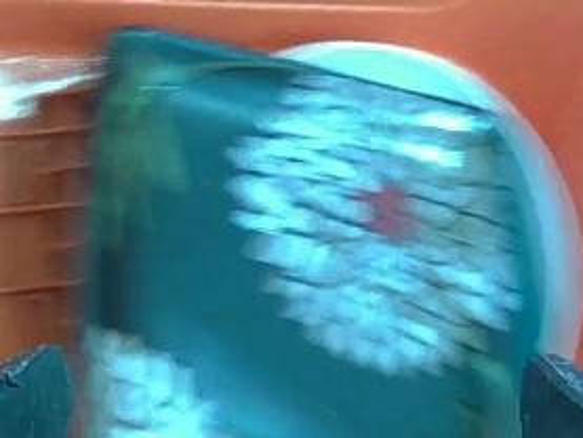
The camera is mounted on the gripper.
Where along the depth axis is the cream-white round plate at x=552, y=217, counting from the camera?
15.9 in
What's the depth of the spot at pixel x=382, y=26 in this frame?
16.4 in
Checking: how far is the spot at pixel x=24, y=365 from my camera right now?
5.3 in
